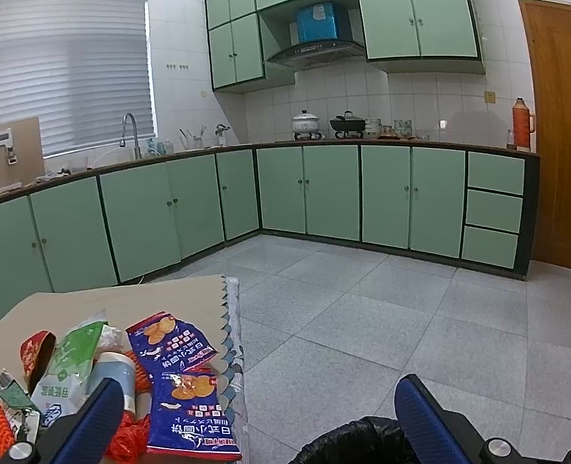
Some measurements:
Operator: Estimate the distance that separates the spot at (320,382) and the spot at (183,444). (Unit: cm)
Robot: 91.8 cm.
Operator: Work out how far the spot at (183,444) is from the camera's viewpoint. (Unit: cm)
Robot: 26.1 cm.
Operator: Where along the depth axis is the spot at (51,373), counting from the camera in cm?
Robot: 33.3 cm.
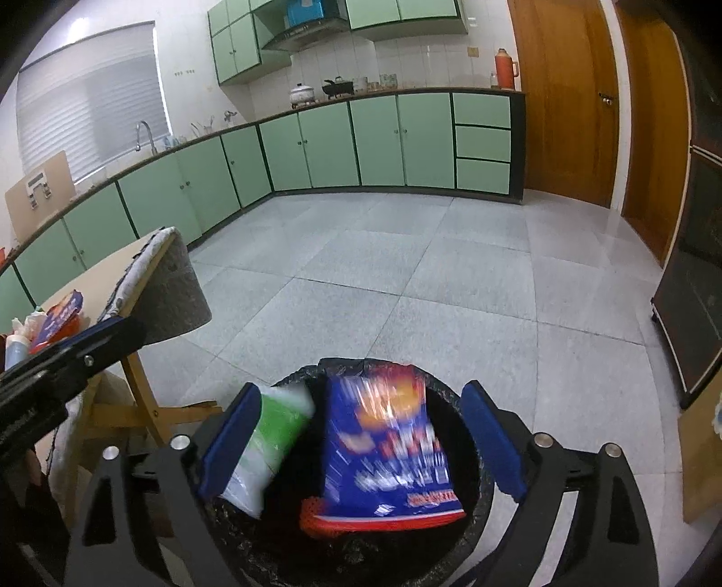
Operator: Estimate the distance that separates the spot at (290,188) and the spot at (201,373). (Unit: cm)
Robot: 199.3 cm.
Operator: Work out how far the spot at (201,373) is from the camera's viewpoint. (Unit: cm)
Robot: 82.9 cm.
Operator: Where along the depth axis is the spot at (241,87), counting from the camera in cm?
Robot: 213.5 cm.
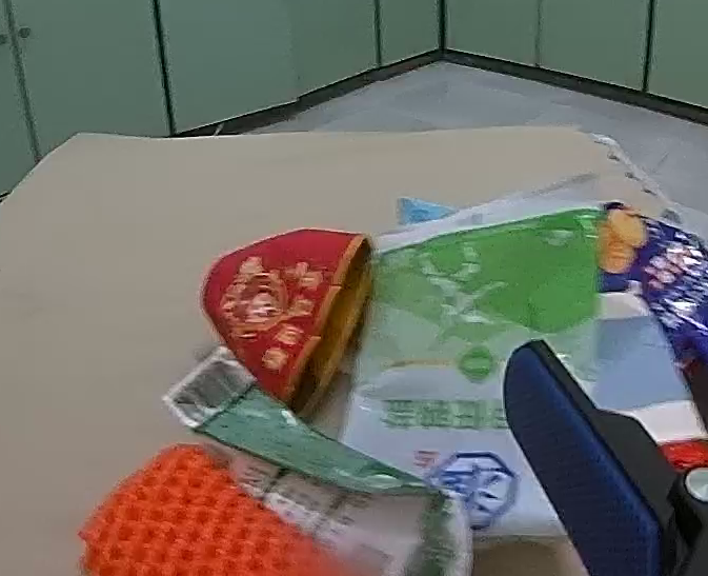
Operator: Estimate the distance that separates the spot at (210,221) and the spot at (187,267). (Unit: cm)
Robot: 6.5 cm.
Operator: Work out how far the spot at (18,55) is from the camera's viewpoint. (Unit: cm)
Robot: 139.8 cm.
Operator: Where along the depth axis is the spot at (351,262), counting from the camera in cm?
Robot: 33.3 cm.
